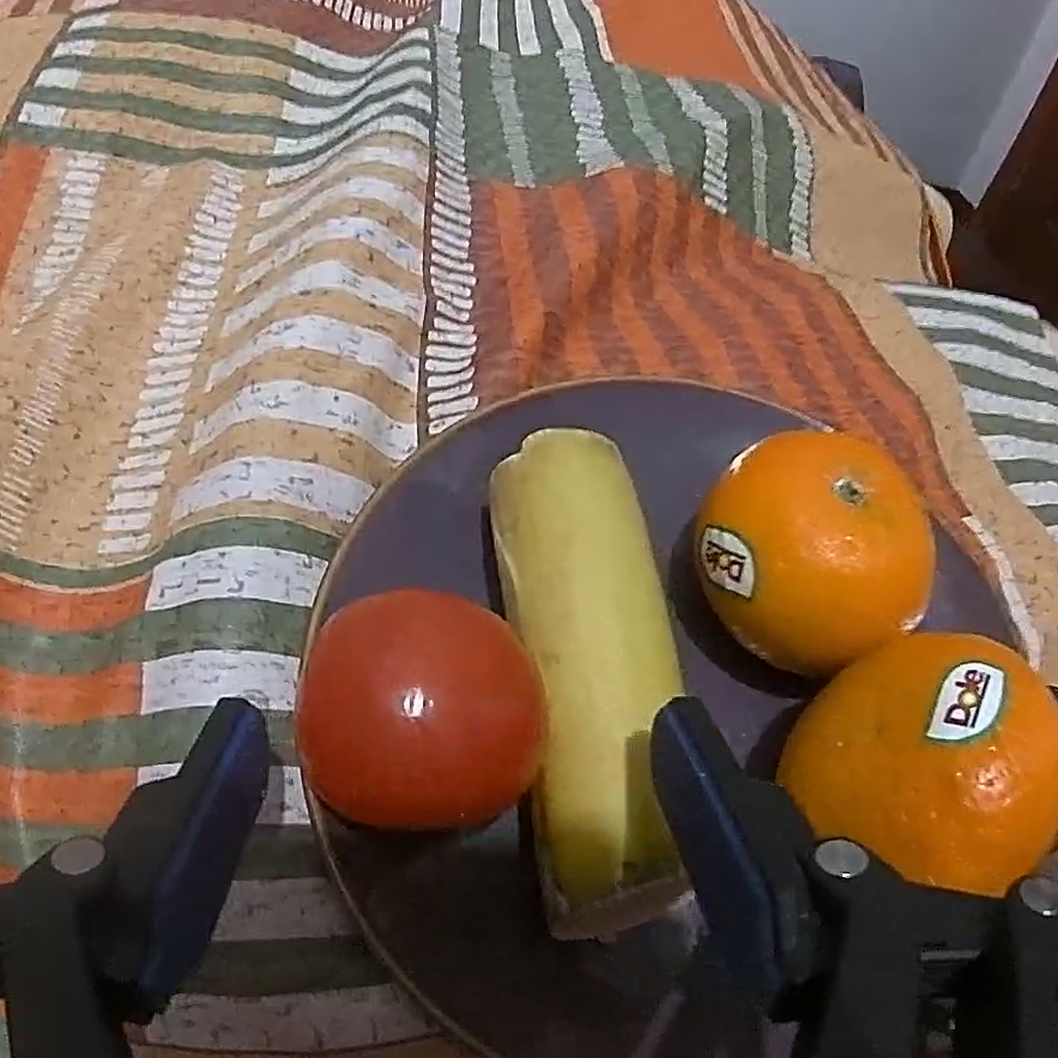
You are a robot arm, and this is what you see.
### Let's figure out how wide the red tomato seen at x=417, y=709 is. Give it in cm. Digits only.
4.4

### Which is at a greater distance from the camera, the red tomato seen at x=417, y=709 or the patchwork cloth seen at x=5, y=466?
patchwork cloth

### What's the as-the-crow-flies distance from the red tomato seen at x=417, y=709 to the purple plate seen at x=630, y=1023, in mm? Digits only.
81

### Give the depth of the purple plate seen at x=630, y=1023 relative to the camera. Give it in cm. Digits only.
12.1

